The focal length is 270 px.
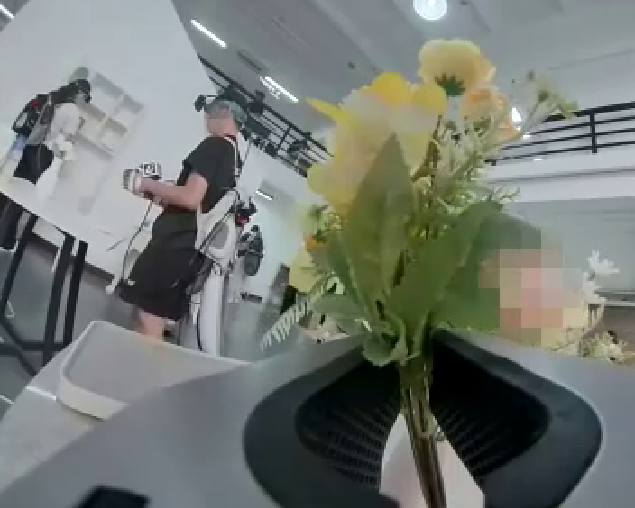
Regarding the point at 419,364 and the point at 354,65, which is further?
the point at 354,65

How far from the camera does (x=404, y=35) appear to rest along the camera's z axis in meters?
4.00

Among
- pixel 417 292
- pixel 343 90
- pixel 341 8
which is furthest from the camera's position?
pixel 343 90

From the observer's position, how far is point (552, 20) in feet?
7.06

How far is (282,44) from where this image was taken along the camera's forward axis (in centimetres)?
556.2

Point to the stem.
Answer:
[430,471]

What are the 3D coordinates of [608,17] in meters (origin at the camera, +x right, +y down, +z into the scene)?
(3.869, -3.303, 1.390)

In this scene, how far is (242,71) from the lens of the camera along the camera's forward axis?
6.82 meters

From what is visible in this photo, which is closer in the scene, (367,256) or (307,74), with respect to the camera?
(367,256)

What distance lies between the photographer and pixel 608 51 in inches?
60.08

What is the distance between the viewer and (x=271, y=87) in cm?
706.7

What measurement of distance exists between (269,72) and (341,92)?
218.0 cm

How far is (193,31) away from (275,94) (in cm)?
287.2

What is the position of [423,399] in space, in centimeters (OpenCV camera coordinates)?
(4.9, 7.7, 13.0)

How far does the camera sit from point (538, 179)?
193.9 cm

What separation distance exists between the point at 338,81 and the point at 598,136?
19.466ft

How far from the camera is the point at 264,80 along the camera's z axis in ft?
22.57

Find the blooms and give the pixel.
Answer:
(408, 143)

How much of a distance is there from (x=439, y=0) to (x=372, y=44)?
2555 millimetres
